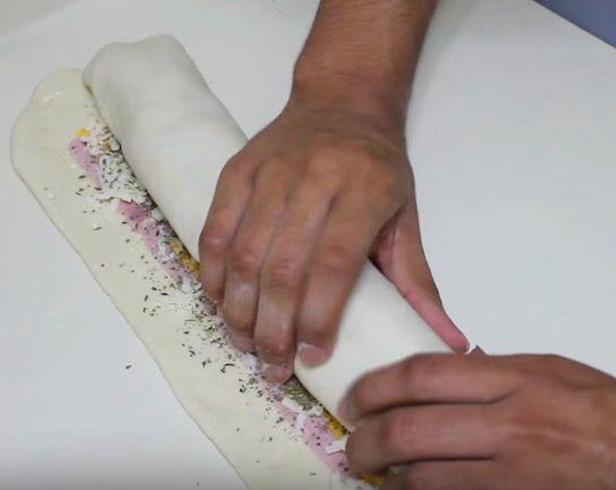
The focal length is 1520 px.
Compared to 1.1 in, is the uncooked dough roll wider? (yes/no)
Answer:
Yes
